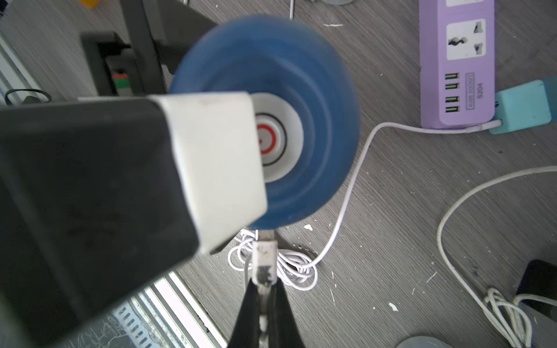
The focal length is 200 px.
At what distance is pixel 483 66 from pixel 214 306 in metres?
0.412

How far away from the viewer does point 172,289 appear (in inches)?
11.80

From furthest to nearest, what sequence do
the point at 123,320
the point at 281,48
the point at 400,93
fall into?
the point at 123,320
the point at 400,93
the point at 281,48

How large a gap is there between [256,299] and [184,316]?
0.295 m

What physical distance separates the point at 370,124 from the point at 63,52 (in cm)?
49.1

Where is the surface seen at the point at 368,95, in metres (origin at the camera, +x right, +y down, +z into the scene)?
(0.122, -0.091, 0.238)

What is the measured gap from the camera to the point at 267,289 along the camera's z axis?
0.260ft

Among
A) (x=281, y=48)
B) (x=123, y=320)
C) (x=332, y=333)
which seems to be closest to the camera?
(x=281, y=48)

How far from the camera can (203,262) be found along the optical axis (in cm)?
28.9

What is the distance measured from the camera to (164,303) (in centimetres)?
30.3

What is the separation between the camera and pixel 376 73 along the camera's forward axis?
0.773 feet

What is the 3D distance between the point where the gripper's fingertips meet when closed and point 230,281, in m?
0.215

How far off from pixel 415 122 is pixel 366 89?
67 millimetres

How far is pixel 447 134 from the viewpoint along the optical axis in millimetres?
224

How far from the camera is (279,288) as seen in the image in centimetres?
8.3

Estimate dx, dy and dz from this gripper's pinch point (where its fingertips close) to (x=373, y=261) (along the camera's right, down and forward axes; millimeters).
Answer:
(131, 50, 148)

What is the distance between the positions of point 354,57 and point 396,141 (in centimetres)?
10.9

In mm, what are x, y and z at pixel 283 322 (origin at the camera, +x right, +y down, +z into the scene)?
(5, 47, 67)

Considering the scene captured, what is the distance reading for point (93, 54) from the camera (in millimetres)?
87

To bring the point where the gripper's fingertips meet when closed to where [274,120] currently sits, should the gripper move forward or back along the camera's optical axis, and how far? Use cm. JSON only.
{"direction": "back", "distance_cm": 1.9}

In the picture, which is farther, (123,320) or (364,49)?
(123,320)

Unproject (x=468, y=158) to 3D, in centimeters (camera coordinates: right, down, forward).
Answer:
(22.8, -1.8, 22.1)

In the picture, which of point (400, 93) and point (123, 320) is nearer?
point (400, 93)

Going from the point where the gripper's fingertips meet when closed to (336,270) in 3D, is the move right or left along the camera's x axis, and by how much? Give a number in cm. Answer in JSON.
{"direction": "right", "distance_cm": 8.8}

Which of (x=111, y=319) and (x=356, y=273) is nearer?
(x=356, y=273)

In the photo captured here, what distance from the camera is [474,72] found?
7.45 inches

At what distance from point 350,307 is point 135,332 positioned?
1.101 feet
